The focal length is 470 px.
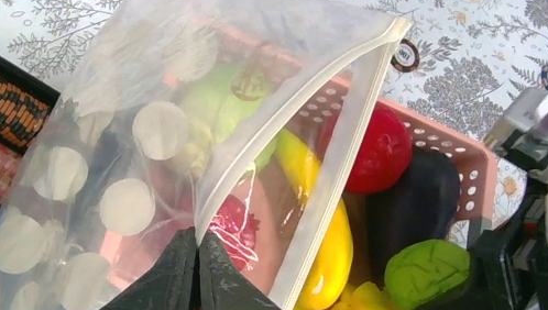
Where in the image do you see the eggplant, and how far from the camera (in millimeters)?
[411,205], 414 millimeters

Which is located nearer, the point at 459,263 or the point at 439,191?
the point at 459,263

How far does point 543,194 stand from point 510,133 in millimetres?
47

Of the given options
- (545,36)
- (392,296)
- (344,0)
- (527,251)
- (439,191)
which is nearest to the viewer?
(527,251)

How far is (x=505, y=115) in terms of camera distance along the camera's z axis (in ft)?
0.858

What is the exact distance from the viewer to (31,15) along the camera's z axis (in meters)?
0.390

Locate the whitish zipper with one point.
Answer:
[335, 167]

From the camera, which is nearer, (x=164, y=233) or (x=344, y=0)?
(x=164, y=233)

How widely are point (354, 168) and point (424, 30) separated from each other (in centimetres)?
26.5

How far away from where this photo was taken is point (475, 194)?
0.434 metres

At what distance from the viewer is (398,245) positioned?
41.2 cm

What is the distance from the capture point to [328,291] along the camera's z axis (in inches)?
14.49

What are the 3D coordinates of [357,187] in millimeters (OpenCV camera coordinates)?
(64, 27, 392)

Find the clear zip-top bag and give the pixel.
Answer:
[110, 167]

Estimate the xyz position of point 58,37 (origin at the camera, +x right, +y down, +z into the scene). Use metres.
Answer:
(-0.188, -0.103, 0.395)

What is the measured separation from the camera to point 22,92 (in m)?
0.334

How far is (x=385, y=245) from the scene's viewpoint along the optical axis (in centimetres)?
41.7

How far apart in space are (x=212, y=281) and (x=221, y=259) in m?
0.015

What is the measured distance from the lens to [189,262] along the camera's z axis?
109 millimetres
